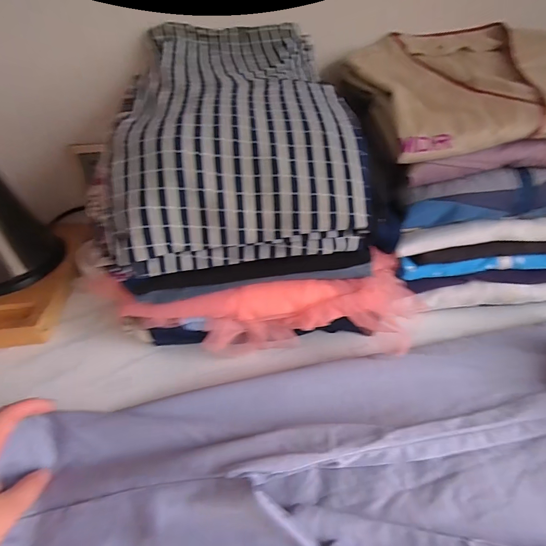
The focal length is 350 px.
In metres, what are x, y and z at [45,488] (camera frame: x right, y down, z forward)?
(-0.185, 0.175, 0.286)

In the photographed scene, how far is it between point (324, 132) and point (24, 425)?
1.197 ft

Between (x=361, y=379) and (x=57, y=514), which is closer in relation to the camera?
(x=57, y=514)

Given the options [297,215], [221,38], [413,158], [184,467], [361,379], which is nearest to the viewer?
[297,215]

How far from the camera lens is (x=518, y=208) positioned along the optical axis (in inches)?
15.25

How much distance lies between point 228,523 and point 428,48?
0.566 m

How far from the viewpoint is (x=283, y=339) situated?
402 mm

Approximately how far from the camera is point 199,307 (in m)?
0.355

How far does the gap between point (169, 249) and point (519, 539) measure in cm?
33.9

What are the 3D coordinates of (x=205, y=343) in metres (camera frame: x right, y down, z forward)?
(-0.072, 0.074, 0.374)

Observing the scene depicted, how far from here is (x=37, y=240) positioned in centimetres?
51.6

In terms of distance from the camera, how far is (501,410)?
337 millimetres

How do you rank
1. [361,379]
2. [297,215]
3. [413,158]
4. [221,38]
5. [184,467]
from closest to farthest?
[297,215] < [184,467] < [413,158] < [361,379] < [221,38]

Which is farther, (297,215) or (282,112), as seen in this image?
(282,112)

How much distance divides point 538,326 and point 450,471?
0.231 meters

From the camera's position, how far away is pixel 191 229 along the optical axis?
0.261 meters

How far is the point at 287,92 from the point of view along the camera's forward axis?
0.317 meters

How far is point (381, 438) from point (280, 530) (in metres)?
0.110

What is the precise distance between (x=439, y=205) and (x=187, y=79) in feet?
0.933

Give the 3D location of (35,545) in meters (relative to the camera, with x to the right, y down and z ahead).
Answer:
(-0.173, 0.198, 0.256)

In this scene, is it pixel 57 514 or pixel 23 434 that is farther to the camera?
pixel 23 434

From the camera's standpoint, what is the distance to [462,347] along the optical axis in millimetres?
405

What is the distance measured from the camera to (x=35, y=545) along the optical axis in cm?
25.6
